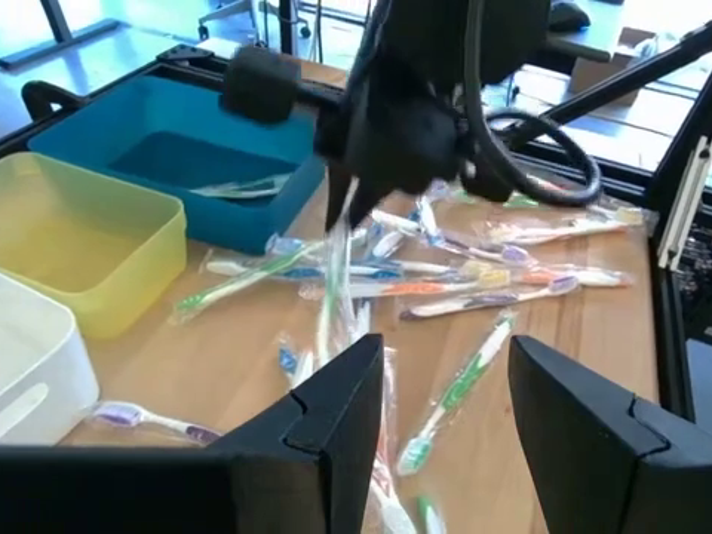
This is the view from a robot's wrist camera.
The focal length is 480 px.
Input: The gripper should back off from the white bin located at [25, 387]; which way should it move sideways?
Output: right
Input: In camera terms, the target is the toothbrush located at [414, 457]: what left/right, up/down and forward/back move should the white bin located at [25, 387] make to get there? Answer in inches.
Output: right 9.2, down 2.5, forward 2.3
